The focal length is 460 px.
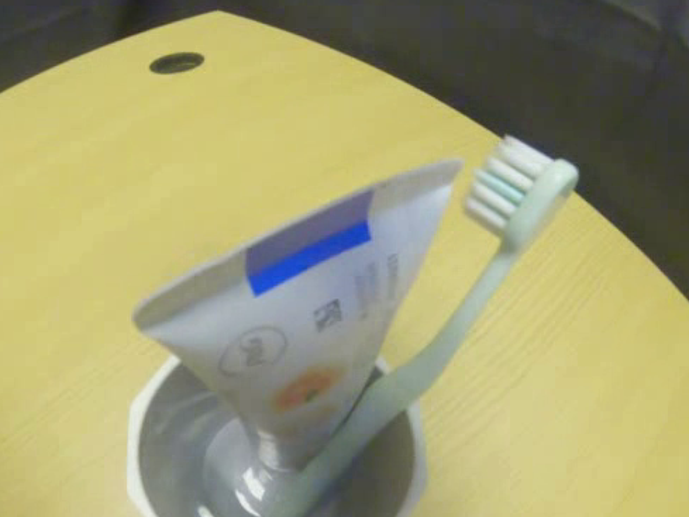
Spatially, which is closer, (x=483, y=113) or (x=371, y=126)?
(x=371, y=126)

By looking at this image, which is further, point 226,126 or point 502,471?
point 226,126

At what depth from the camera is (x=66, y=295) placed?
0.227 m

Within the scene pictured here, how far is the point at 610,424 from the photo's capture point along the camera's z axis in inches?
8.30

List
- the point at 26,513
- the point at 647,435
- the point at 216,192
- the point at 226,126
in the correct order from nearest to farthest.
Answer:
the point at 26,513 < the point at 647,435 < the point at 216,192 < the point at 226,126

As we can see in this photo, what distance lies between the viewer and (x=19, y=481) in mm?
157

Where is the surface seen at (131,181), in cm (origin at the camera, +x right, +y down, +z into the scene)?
(-13.6, -6.7, 28.7)

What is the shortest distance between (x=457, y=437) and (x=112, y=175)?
0.282 metres

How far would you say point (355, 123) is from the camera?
0.345m

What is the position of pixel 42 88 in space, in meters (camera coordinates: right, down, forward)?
(-0.288, -0.234, 0.385)

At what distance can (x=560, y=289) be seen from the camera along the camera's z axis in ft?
0.867

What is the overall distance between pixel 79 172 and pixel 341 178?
18.2 centimetres

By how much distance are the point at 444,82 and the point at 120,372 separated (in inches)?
16.15

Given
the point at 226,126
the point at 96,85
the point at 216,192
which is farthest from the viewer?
the point at 96,85

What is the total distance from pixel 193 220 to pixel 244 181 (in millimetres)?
46

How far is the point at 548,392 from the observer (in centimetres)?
21.9

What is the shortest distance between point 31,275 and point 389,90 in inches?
12.69

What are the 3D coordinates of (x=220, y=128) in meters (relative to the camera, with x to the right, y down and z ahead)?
(-0.085, -0.114, 0.329)

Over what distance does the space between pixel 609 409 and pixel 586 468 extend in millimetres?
42

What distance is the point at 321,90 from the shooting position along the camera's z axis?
1.235ft

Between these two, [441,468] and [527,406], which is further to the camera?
[527,406]

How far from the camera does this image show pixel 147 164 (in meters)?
0.299

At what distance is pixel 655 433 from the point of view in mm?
210
